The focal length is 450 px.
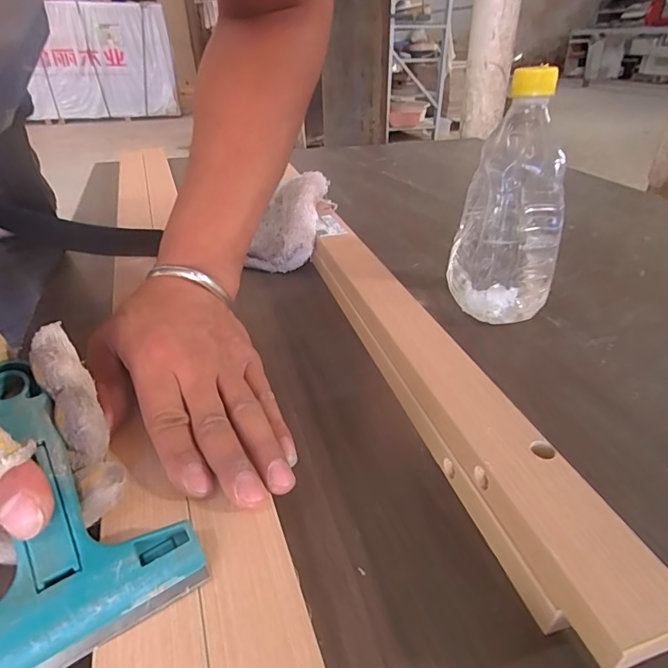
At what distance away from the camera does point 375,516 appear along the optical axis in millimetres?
240

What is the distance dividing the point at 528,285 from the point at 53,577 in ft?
1.182

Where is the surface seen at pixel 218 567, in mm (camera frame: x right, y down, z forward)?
(-51, 103, 198)

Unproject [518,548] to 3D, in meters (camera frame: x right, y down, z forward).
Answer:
(0.083, 0.096, 0.201)

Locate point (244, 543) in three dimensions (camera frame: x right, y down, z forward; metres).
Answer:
(-0.041, 0.097, 0.208)

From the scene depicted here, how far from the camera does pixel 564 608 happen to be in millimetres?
179

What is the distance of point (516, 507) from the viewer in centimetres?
20.1

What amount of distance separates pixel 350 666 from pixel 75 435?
6.28 inches

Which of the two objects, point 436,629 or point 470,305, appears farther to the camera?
point 470,305

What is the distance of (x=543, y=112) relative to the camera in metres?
0.327

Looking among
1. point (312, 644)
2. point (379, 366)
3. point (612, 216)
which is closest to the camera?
point (312, 644)

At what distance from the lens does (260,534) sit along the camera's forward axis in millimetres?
211

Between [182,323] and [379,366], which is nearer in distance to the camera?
[182,323]

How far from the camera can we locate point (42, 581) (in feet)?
0.581

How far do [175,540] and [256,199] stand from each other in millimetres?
243

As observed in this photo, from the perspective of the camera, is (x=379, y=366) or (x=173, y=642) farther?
(x=379, y=366)

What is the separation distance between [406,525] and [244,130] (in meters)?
0.288

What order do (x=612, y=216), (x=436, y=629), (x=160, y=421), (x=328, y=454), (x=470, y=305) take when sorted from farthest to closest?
(x=612, y=216)
(x=470, y=305)
(x=328, y=454)
(x=160, y=421)
(x=436, y=629)

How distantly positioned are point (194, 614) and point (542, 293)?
1.062ft

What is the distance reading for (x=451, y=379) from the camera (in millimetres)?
273

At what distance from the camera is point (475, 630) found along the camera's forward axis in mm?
194

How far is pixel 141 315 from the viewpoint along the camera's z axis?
273 millimetres

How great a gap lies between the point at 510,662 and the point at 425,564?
49 millimetres
